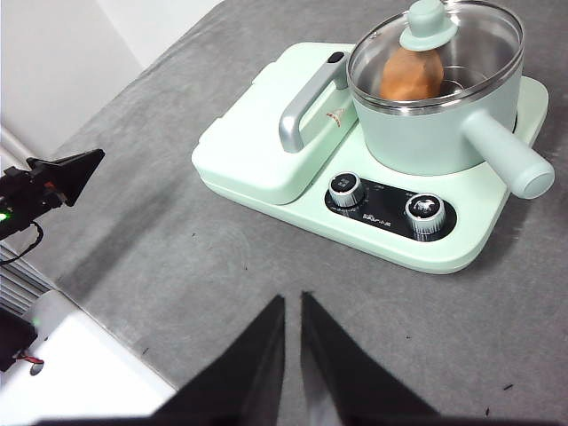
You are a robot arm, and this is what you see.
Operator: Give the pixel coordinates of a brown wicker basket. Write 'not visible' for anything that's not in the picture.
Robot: not visible
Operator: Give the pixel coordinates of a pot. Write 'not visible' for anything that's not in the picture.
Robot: (x=435, y=124)
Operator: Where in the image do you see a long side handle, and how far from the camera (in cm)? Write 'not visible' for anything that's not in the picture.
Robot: (x=508, y=153), 30.5 cm
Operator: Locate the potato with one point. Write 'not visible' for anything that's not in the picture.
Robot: (x=410, y=74)
